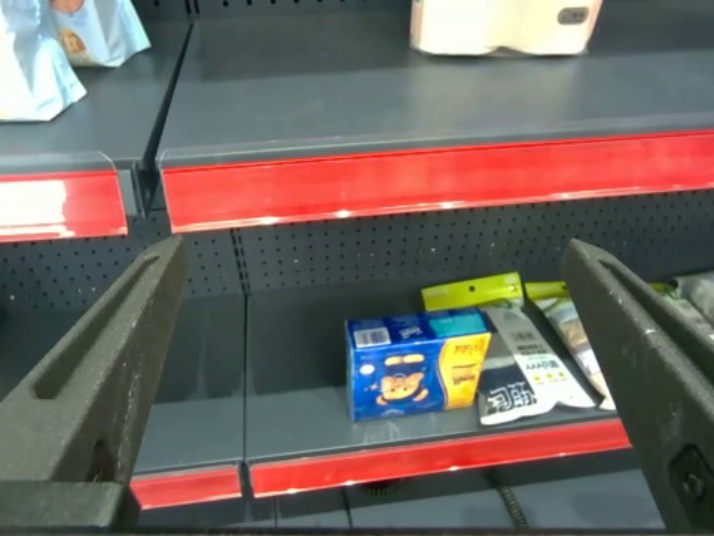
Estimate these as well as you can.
Assess if the point at x=604, y=420 is at a larger distance from the camera than the point at x=231, y=73. (Y/N) -> Y.
For the log: distance between the point at x=253, y=320 and the point at x=320, y=26? -> 43.2 cm.
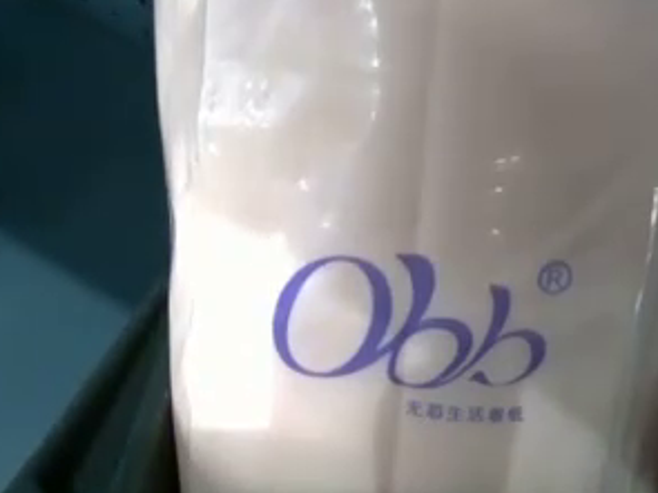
Assess if the point at x=72, y=271 is at a larger distance from the camera than the point at x=340, y=172. (Y/N) -> Y.
For the log: distance between the point at x=647, y=387 and the point at x=565, y=491? -> 1.5 cm.
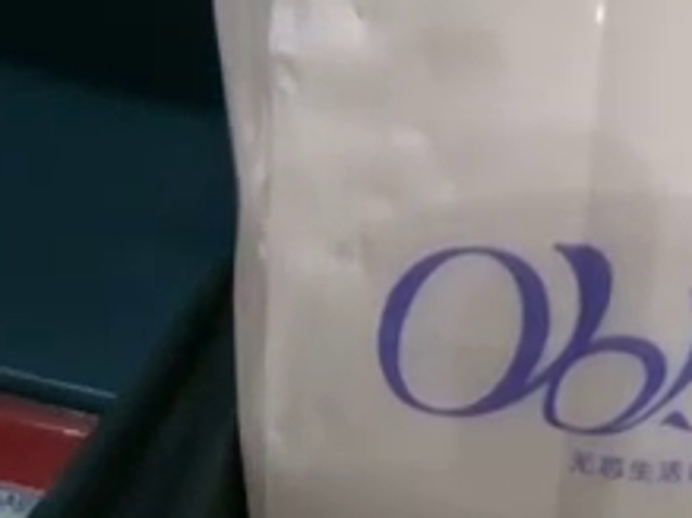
Assess if the point at x=45, y=178 is at a larger distance from the camera than the point at x=409, y=339. (Y/N) -> Y.
For the log: distance between the point at x=364, y=459 and the point at x=45, y=178? -> 37.6 cm.
